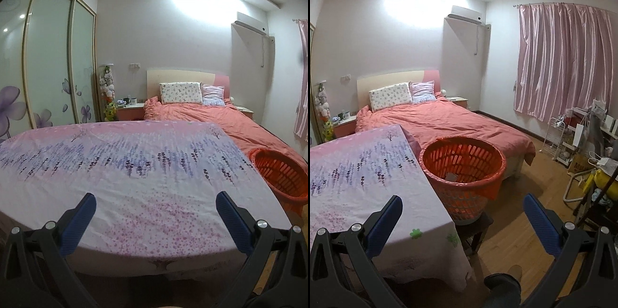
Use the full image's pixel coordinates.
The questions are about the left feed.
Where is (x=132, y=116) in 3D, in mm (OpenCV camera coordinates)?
(-328, -578, 2180)

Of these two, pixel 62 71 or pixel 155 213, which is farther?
pixel 62 71

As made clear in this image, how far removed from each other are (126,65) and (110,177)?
233.1 cm

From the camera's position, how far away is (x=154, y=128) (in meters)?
0.595

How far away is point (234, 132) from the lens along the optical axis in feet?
4.024

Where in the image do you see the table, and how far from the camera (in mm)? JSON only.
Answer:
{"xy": [134, 177], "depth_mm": 333}

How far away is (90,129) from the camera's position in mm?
614

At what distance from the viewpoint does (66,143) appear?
498 mm

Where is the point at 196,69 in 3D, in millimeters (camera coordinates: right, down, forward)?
(717, -1458, 2115)

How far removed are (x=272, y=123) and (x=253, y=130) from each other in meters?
1.740

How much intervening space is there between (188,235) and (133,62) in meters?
2.493

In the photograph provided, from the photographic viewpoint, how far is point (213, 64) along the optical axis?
205.7 centimetres

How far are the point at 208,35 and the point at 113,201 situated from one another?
9.253 feet

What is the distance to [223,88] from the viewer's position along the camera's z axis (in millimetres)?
2175

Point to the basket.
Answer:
[283,175]

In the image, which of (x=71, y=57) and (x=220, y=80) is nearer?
(x=71, y=57)

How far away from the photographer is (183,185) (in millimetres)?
312

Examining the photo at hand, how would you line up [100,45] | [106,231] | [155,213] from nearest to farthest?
[106,231]
[155,213]
[100,45]

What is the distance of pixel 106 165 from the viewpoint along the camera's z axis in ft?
1.225
